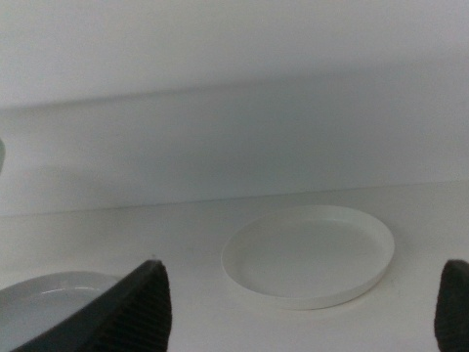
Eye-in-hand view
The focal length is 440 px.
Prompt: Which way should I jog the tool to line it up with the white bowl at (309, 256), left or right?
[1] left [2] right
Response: 2

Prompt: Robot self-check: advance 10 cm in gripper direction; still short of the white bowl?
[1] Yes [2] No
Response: 1

